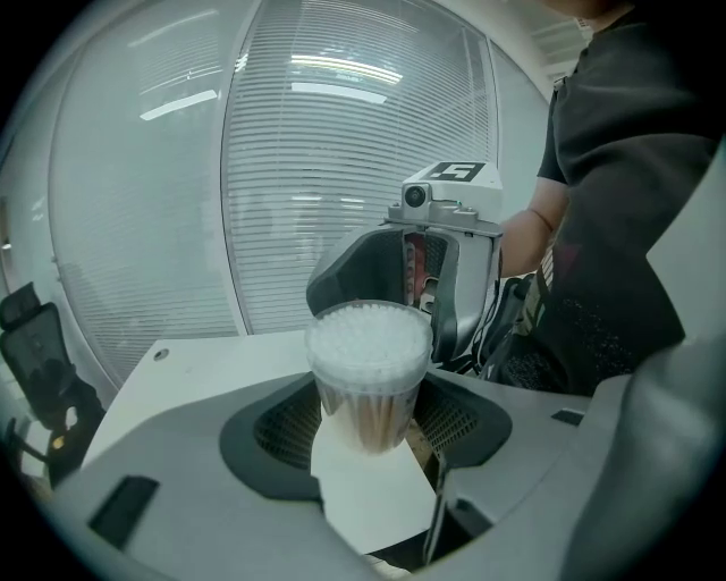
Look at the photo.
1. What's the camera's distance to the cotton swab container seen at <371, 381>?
5.5 cm.
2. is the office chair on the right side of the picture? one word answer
no
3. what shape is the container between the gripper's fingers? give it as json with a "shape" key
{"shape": "cylinder"}
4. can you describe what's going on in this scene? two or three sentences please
a gripper with dark textured pads is holding a clear container full of cotton swabs over a white table. behind it there's another gripper with a small camera and a black and white marker on top, next to a person in a dark short-sleeved top. the background has glass panels with blinds and an office chair off to the left.
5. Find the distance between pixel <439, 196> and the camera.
13.3 cm.
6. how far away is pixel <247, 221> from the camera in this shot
41.7 cm.
